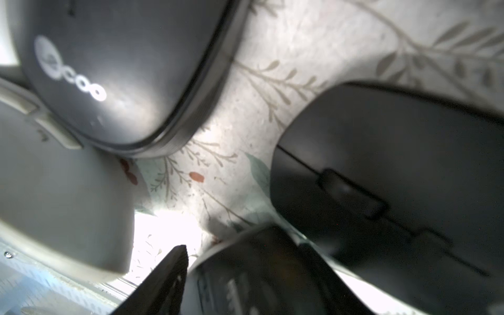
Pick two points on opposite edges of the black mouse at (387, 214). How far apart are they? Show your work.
Physical span ~ 6.0 cm
Endpoints: (387, 86), (387, 292)
Span in pixels = 292 - 86 = 206 px
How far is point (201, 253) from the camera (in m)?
0.119
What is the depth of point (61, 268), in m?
0.058
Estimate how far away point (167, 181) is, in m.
0.098
